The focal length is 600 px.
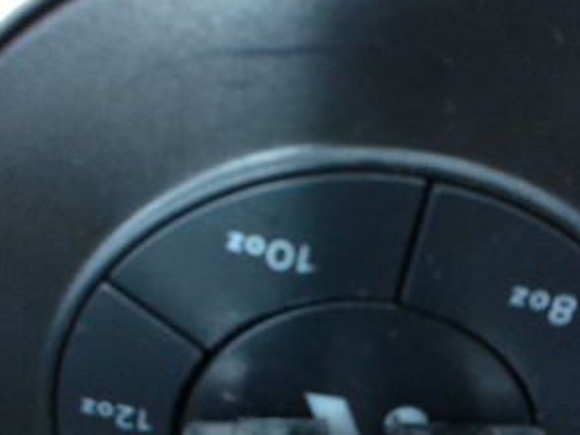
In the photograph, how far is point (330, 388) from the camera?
6.3 centimetres

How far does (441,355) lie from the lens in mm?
60

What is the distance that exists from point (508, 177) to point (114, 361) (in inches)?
1.71

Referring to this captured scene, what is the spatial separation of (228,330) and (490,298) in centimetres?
2.6

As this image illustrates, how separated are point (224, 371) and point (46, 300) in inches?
0.77

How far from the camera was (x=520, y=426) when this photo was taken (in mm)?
63

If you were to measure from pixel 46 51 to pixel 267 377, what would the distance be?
3.8 cm

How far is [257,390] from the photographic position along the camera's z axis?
6.4 cm

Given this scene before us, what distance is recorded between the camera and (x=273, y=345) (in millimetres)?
61

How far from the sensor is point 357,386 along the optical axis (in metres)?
0.06

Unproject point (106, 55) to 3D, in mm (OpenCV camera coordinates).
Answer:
(-16, -14, 52)

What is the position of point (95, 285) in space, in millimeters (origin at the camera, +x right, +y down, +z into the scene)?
(-19, 7, 60)

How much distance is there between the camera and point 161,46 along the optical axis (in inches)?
2.02

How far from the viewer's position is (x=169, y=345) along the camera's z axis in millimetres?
62

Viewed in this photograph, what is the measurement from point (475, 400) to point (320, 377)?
1.6 centimetres

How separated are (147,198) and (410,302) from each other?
0.03 meters

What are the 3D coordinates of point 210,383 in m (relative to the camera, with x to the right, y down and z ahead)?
(-0.008, 0.017, 0.064)

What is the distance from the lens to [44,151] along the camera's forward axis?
0.183 ft
